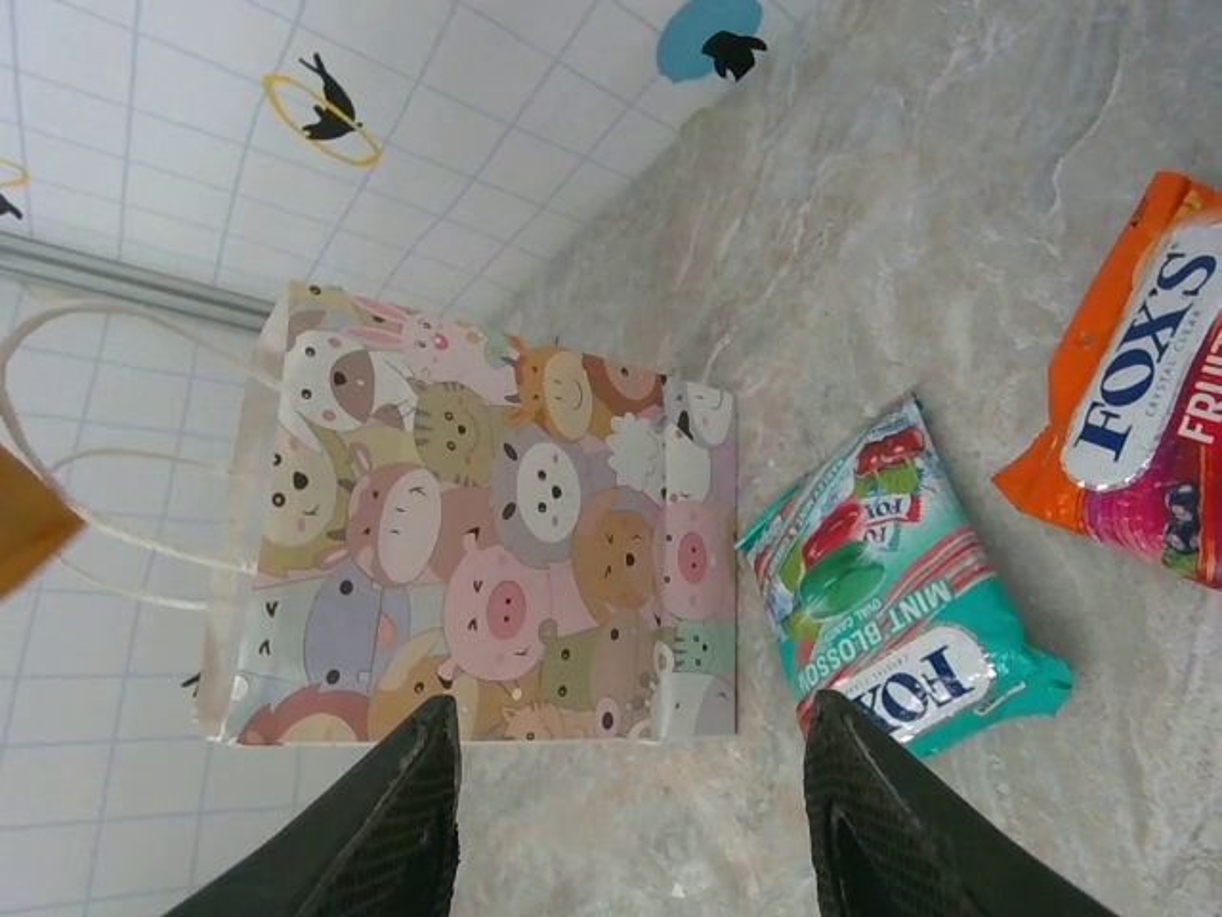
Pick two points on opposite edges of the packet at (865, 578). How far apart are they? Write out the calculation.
Actual size ≈ 14.1 cm
Edge pixels: (807, 474), (957, 739)
Apparent size = √((957 - 807)² + (739 - 474)²) = 305 px
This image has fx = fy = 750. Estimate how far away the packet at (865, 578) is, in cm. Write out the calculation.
Depth = focal length × actual size / apparent size = 750 × 14.1 / 305 = 34.7 cm
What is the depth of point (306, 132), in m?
0.623
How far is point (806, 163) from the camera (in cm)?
46.5
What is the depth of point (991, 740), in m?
0.308
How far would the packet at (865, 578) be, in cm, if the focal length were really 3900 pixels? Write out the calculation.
Depth = focal length × actual size / apparent size = 3900 × 14.1 / 305 = 180.3 cm
